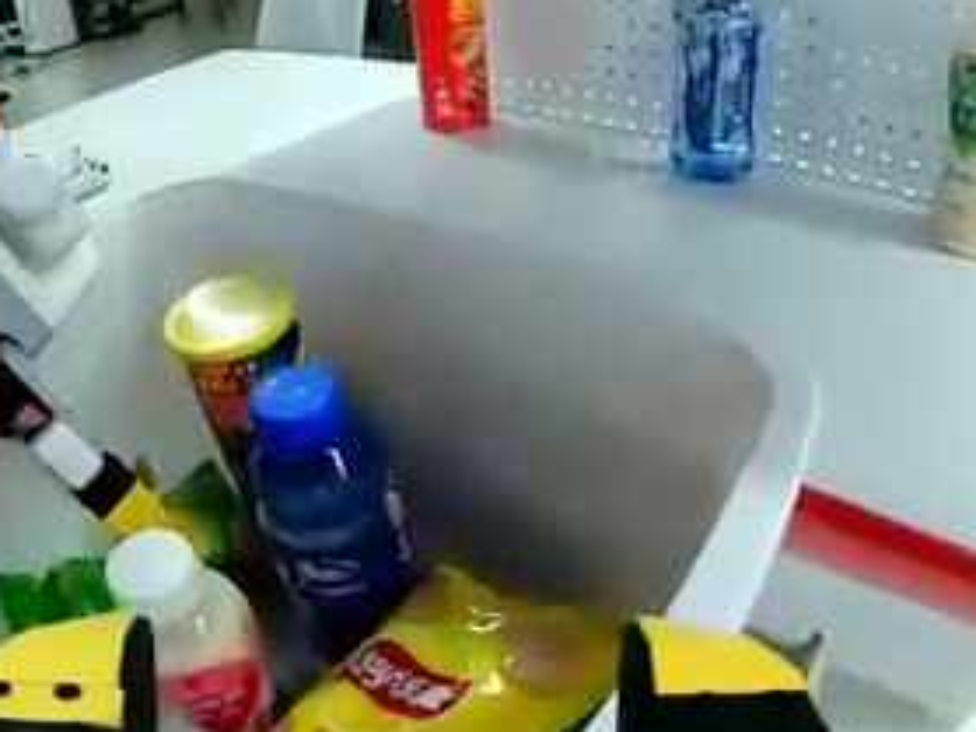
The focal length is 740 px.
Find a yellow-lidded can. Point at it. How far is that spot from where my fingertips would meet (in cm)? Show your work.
Where the fingertips would meet: pixel (453, 571), depth ≈ 12.8 cm
Yellow-lidded can: pixel (232, 330), depth ≈ 35.8 cm
Ahead = object depth - fingertip depth = 35.8 - 12.8 = 23.0 cm
Right of the fingertips ≈ -9.0 cm
Down from the fingertips ≈ -2.6 cm
Straight-line distance = √(ahead² + right² + down²) = √(23.0² + (-9.0)² + (-2.6)²) = 24.8 cm
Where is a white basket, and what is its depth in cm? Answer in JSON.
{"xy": [596, 446], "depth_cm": 31.8}
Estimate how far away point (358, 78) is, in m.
1.57
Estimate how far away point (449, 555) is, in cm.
40.6
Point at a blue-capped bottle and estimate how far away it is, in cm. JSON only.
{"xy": [715, 22], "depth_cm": 46.8}
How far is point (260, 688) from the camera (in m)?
0.30
